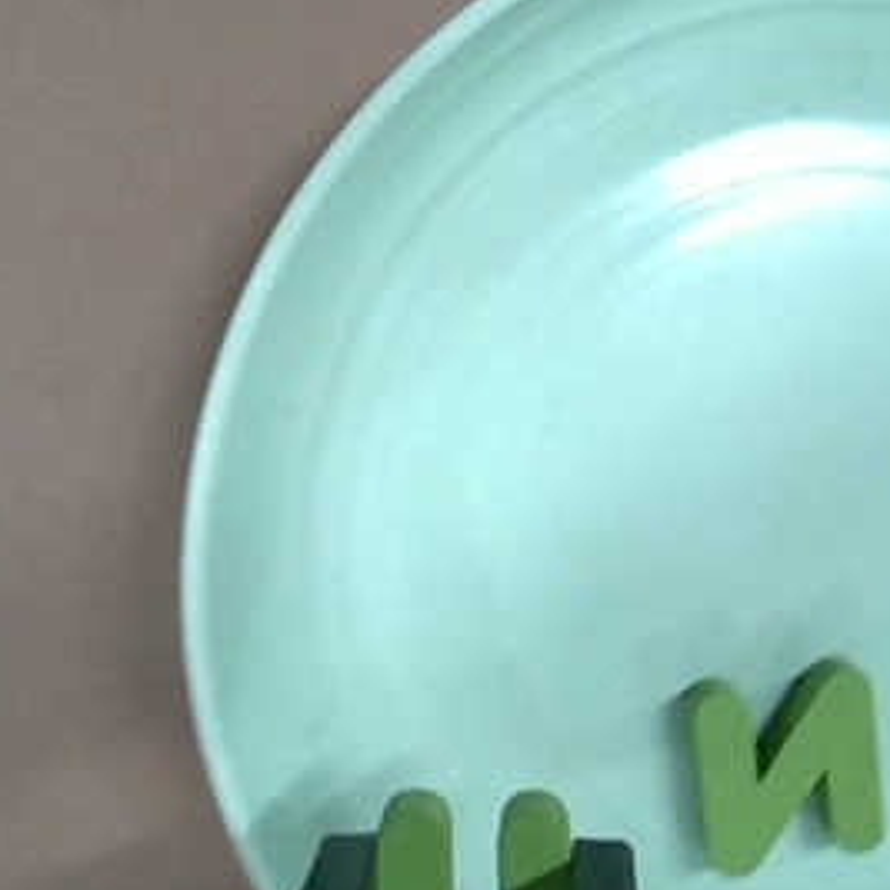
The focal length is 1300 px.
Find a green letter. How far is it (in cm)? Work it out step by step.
Pixel: (821, 741)
Edge pixels: (696, 782), (874, 752)
Size in the image = √((874 - 696)² + (782 - 752)²) = 181 px
Real size ≈ 2.9 cm
Depth = focal length · real size / size in the image = 1300 · 2.9 / 181 = 20.8 cm
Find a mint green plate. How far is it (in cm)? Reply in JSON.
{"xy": [881, 268], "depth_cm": 20.1}
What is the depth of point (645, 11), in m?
0.181
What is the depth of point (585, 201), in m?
0.193
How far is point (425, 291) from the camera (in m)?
0.189
